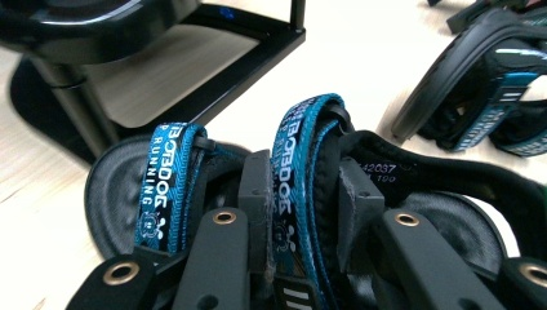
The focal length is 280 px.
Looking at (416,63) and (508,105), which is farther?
(416,63)

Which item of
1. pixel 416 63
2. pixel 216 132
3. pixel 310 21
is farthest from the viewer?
pixel 310 21

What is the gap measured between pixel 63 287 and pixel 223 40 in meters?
0.281

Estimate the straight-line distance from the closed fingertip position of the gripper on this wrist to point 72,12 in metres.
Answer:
0.115

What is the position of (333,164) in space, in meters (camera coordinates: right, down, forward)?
(0.019, 0.003, 0.091)

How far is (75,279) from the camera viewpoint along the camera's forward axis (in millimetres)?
154

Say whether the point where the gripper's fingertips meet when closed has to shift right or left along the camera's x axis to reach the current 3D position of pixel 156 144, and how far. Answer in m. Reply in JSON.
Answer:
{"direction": "left", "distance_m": 0.049}

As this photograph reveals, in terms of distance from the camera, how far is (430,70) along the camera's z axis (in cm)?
18.6

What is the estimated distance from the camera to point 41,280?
153 millimetres

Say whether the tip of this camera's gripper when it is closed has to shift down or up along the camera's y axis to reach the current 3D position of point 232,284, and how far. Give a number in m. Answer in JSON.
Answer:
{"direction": "down", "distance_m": 0.016}

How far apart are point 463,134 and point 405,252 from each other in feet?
0.596

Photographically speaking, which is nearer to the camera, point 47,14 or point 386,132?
point 47,14

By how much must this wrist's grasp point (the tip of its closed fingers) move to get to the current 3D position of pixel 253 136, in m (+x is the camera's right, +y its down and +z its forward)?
(-0.026, -0.023, 0.115)

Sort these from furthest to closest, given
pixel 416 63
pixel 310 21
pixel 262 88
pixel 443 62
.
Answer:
pixel 310 21 > pixel 416 63 > pixel 262 88 > pixel 443 62

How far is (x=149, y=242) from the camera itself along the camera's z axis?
0.278ft

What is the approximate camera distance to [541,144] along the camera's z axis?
193 millimetres

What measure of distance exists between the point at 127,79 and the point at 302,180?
0.263 meters

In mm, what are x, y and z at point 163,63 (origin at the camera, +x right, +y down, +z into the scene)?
(-118, -97, 298)

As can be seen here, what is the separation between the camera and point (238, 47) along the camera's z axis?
0.323 meters

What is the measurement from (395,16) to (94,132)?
39.9 cm

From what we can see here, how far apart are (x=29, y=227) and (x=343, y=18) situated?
39.5 cm

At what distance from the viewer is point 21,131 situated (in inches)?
8.93

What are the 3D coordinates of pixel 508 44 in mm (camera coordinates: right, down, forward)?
(151, -71, 179)

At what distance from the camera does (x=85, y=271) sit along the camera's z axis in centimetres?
15.6

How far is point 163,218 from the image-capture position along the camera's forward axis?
0.281ft

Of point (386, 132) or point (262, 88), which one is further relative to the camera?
point (262, 88)
